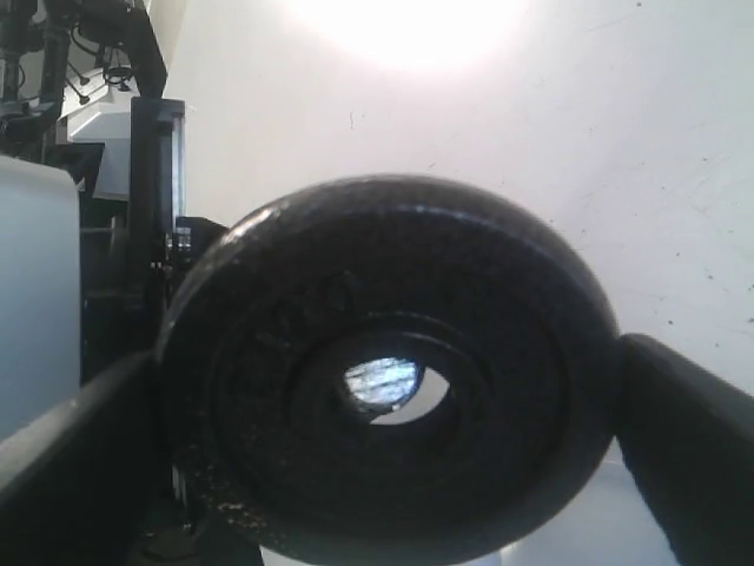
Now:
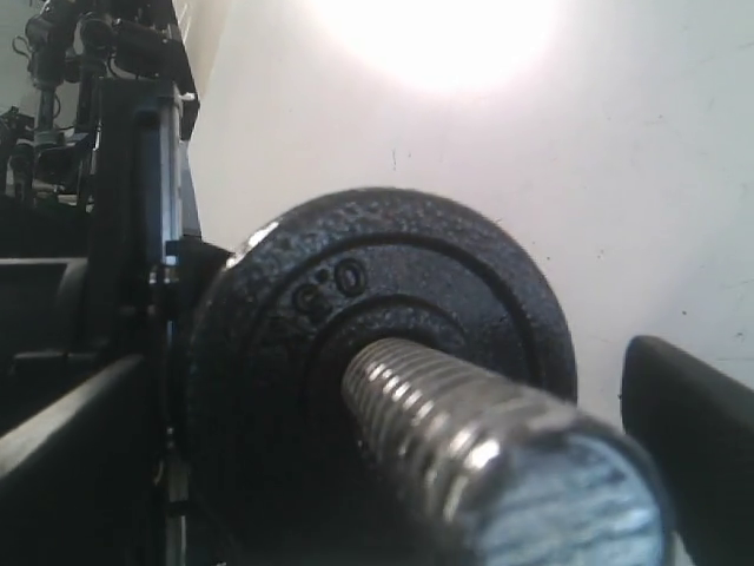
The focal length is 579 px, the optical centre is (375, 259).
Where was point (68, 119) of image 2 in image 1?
[33, 89]
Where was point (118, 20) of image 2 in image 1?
out of view
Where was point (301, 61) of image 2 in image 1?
[267, 33]
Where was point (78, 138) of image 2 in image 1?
[43, 108]
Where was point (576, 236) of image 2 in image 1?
[486, 173]
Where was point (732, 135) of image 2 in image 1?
[583, 93]
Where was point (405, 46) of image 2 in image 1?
[359, 22]
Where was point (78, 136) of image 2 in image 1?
[43, 106]
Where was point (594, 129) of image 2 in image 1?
[498, 91]
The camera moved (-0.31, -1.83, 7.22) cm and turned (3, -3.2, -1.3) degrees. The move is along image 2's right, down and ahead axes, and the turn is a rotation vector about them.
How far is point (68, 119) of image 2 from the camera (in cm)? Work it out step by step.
Match in image 1: (33, 89)
Lens distortion: small
Corrected for the turn = (33, 89) rotated by (-3, 3.2, 1.3) degrees = (83, 119)
Disparity in x = 83 − 68 = 15 px
Pixels from centre = 83 − 375 = -292 px
Depth = (focal length × move right − pixels from centre × move ahead) / disparity = (579 × (-0.31) − (-292) × 7.22) / 15 = (-179.49 − (-2108.24)) / 15 = 1928.75 / 15 = 128.6 cm
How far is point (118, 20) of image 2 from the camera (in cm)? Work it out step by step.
Match in image 1: out of view, so can't triangulate
Depth by eye ≈ 119.9 cm
